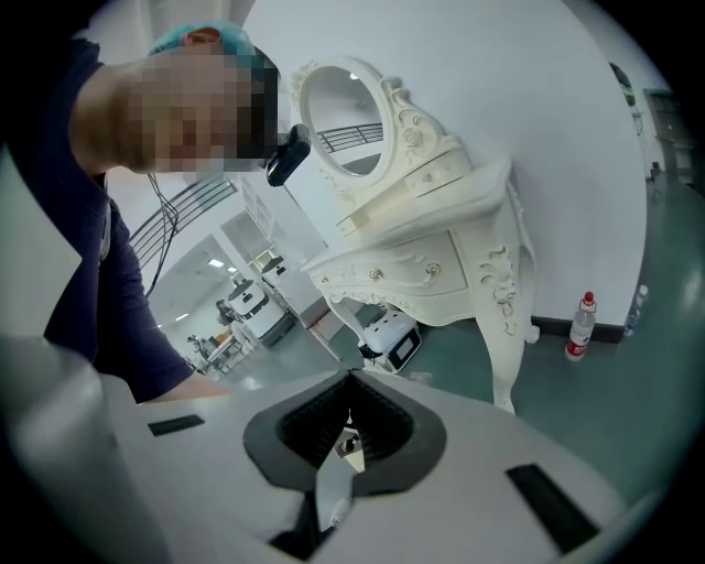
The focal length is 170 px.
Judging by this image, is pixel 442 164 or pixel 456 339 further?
pixel 456 339

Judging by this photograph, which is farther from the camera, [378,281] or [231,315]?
[231,315]

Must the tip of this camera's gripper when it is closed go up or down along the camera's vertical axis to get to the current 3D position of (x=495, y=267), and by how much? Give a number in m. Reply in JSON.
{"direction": "up", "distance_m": 0.078}

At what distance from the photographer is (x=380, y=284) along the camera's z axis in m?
0.46

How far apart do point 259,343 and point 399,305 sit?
10.946ft

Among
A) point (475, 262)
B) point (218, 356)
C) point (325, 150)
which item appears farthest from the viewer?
point (218, 356)

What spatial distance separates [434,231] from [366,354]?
0.87m

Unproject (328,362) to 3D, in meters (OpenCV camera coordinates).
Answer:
(-0.207, 0.661, 1.338)

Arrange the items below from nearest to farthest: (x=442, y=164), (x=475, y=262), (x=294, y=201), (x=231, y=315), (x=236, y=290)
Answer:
(x=475, y=262) → (x=442, y=164) → (x=294, y=201) → (x=236, y=290) → (x=231, y=315)

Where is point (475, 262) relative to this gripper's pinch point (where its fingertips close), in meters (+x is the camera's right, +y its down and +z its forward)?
(0.190, -0.087, 0.111)

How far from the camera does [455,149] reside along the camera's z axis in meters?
0.35

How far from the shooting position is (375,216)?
2.591 feet

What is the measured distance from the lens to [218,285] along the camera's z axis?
12.509ft

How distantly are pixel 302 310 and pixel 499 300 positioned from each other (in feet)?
4.87

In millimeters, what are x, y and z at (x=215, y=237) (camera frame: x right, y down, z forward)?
(-2663, -925, 2630)

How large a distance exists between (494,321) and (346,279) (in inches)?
19.12

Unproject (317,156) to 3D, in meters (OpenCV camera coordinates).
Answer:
(-0.194, -0.704, 0.775)

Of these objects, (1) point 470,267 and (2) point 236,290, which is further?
(2) point 236,290

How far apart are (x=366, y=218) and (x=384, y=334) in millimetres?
619

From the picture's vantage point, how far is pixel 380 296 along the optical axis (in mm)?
511

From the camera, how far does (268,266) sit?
8.643ft

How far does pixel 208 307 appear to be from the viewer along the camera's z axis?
3720 millimetres

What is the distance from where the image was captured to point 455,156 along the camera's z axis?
13.49 inches

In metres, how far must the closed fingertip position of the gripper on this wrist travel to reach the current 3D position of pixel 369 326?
0.93

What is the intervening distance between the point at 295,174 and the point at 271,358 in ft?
7.26

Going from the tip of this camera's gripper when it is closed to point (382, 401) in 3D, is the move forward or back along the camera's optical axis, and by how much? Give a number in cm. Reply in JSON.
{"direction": "back", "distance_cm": 2.8}

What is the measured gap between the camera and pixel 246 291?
89.36 inches
